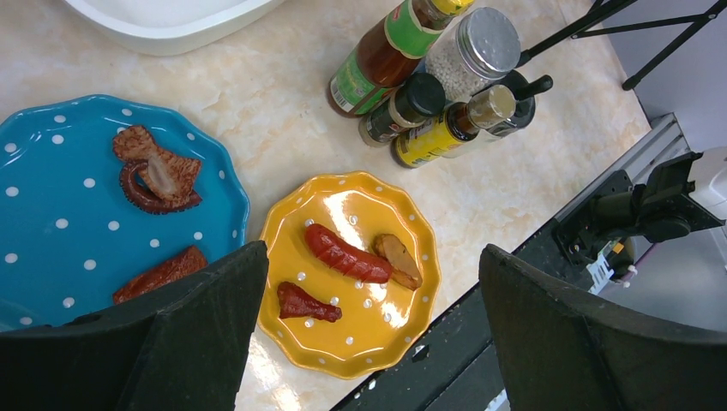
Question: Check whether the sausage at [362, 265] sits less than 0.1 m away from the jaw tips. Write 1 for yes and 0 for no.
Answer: 0

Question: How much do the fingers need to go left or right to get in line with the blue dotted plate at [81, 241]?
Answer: Left by 0.222 m.

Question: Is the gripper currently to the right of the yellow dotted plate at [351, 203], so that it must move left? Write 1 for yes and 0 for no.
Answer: 1

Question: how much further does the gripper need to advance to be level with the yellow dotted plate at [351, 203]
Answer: 0.166 m.

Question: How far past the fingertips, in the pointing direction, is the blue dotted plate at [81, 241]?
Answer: 0.078 m.

